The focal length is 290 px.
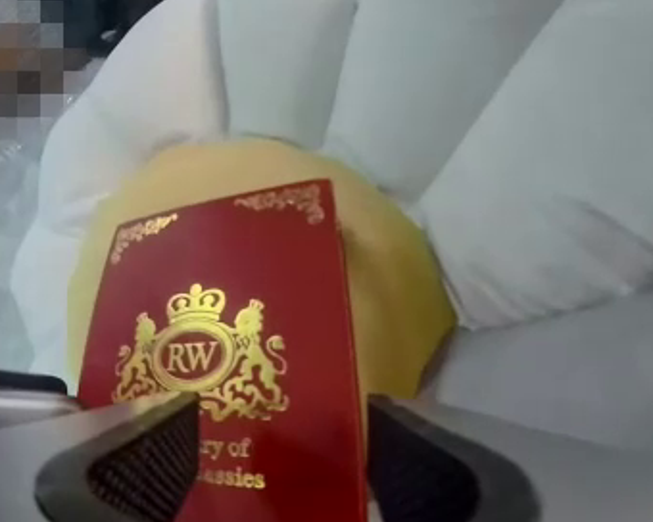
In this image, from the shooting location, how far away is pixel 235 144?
0.960 ft

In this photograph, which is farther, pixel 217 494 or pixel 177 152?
pixel 177 152

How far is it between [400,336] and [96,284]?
256 millimetres

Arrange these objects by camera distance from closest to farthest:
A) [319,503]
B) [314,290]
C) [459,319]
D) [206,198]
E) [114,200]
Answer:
1. [319,503]
2. [314,290]
3. [459,319]
4. [206,198]
5. [114,200]

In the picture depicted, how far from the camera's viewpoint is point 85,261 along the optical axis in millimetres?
240

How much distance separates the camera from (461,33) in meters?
0.177

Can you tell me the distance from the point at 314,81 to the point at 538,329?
0.942 ft

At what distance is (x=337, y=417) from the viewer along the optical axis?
113mm

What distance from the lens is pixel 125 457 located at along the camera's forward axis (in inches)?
2.25

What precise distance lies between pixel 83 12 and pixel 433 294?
0.796 meters

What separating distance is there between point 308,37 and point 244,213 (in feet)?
0.732

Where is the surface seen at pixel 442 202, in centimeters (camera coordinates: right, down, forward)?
(9.1, -4.5, 21.9)

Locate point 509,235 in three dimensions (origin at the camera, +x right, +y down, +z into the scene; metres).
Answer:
(0.112, -0.015, 0.166)

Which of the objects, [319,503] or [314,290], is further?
[314,290]

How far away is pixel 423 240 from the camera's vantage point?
0.225 meters

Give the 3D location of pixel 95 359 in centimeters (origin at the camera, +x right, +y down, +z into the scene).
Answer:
(-14.2, 6.4, 14.2)

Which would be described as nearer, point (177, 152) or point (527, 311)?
point (527, 311)

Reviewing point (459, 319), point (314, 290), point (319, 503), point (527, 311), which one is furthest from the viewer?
point (459, 319)

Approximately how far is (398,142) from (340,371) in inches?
7.70

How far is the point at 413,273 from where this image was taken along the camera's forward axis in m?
0.199

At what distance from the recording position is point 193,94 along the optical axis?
0.301 m

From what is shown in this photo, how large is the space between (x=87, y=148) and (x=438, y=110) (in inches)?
15.65

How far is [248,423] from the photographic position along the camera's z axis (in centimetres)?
11.7
